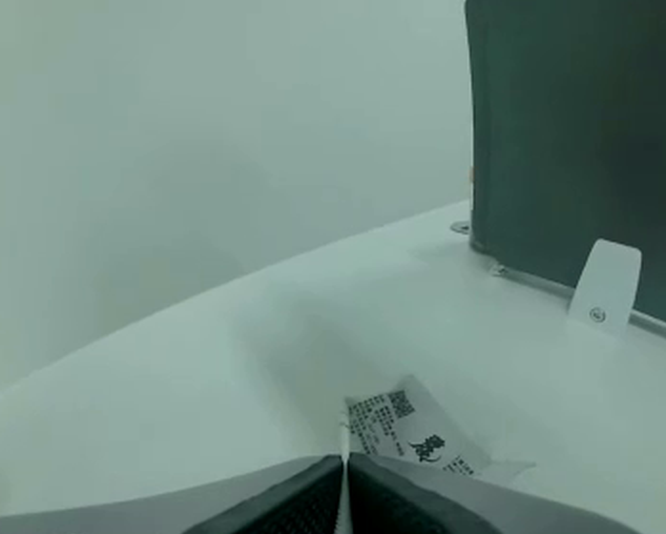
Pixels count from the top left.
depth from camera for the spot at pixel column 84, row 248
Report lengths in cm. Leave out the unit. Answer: 30.5
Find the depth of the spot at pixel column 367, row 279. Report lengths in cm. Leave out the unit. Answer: 27.5
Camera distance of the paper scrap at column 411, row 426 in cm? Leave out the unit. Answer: 12.4
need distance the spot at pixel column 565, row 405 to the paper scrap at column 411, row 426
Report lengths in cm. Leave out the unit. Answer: 8.3
